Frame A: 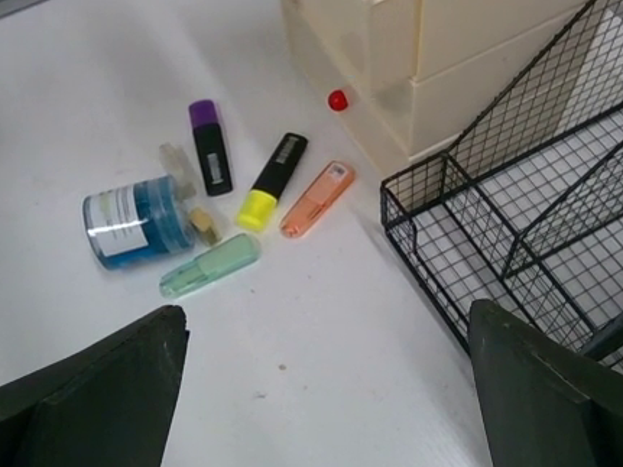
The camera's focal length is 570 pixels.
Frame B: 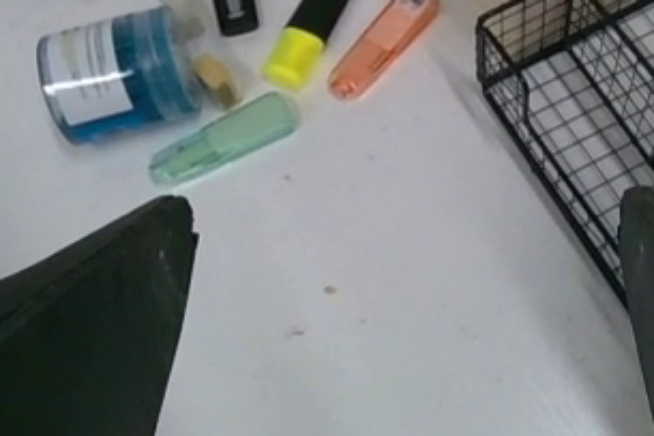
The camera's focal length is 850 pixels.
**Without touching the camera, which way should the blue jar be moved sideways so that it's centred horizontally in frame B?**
Right.

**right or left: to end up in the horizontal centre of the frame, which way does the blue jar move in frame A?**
Right.

